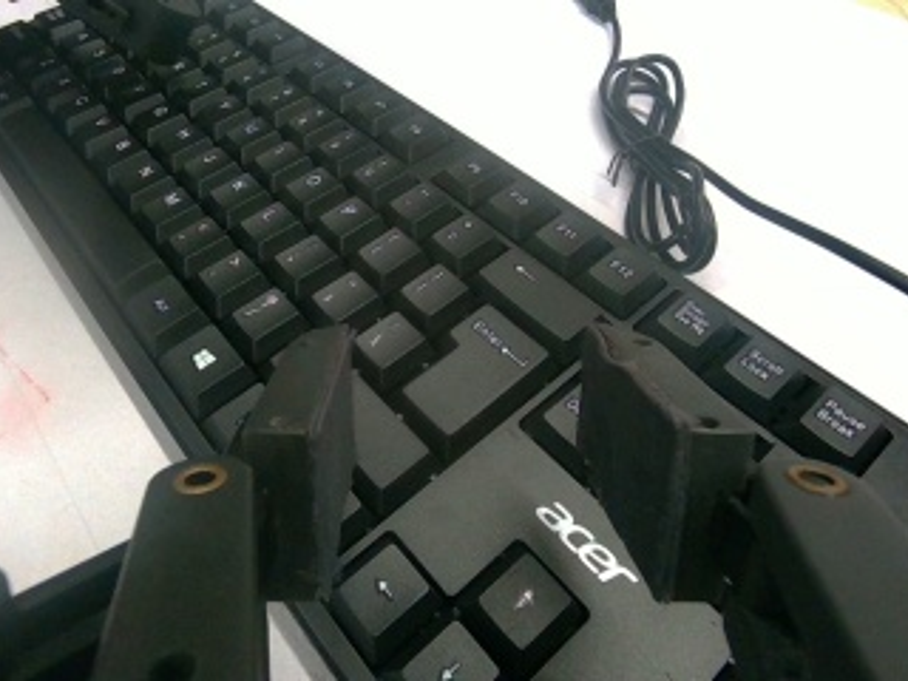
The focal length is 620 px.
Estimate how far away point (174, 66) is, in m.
0.238
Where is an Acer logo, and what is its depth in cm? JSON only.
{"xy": [597, 557], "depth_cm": 12.4}
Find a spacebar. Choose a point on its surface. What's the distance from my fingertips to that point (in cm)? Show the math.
Where the fingertips would meet: pixel (461, 386), depth ~ 11.2 cm
Spacebar: pixel (123, 262), depth ~ 17.6 cm
Forward = object depth - fingertip depth = 17.6 - 11.2 = 6.4 cm
Right of the fingertips ~ -9.2 cm
Down from the fingertips ~ -3.1 cm
Distance = sqrt(forward**2 + right**2 + down**2) = sqrt(6.4**2 + (-9.2)**2 + (-3.1)**2) = 11.6 cm
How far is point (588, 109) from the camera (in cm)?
24.9
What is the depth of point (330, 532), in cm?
8.1
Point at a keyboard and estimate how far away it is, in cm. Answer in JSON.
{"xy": [262, 205], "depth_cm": 19.0}
